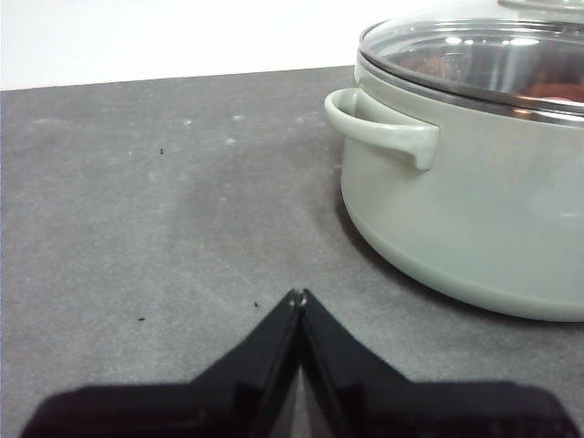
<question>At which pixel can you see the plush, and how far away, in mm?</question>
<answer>The camera can't see the plush from here.</answer>
<question>In this picture, how far from the camera is the worktop at (137, 209)?</question>
<answer>Approximately 366 mm</answer>
